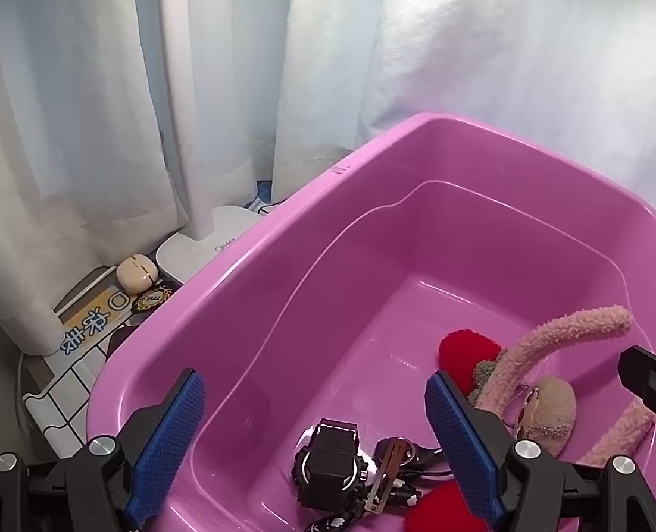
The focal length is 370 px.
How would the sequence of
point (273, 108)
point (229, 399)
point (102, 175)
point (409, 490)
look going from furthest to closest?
point (273, 108) > point (102, 175) > point (409, 490) > point (229, 399)

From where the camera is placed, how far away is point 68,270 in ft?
1.190

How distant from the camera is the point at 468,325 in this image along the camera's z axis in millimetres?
364

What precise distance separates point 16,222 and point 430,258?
45.1cm

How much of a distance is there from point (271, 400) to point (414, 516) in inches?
5.29

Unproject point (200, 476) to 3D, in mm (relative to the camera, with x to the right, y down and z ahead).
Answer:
(-61, 102, 148)

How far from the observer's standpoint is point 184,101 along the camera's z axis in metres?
0.305

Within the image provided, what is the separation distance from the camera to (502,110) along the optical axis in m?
0.306

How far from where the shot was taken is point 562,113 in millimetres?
286

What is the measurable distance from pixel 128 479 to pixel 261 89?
45.0 centimetres

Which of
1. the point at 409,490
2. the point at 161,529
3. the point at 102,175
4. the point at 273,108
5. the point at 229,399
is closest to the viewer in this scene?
the point at 161,529

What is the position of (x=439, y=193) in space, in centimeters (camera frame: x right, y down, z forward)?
(10.8, -7.1, 34.1)

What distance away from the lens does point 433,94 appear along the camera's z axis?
288 millimetres

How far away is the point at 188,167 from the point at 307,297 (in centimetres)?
22.5

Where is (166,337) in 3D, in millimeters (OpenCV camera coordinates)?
(-58, 26, 122)

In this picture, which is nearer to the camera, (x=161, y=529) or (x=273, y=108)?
(x=161, y=529)

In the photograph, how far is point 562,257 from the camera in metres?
0.303

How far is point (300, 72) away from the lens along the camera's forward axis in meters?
0.361

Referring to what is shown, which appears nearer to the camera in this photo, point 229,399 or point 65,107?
point 229,399

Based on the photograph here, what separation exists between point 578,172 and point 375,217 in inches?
7.55

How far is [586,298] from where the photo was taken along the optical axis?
0.979 ft

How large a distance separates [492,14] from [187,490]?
383 mm
